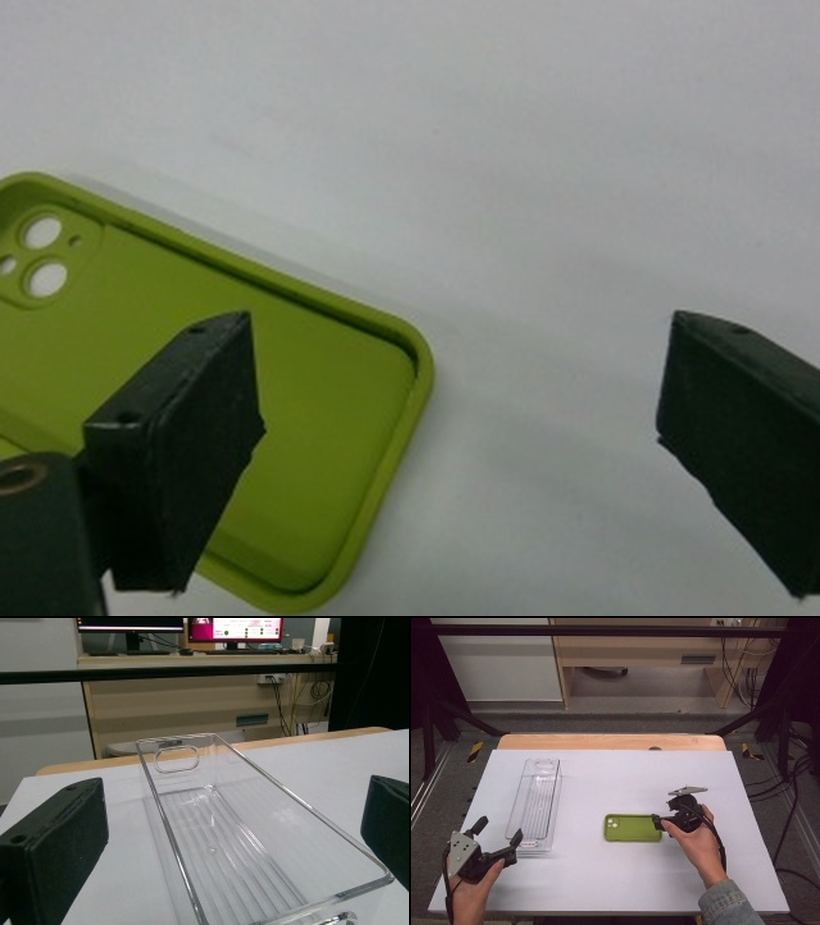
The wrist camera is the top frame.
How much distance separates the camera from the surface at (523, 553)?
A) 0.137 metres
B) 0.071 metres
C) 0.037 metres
A
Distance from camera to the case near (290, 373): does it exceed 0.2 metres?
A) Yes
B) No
B
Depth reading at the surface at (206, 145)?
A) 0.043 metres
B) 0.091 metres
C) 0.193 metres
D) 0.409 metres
C
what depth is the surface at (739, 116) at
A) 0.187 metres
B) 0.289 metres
A
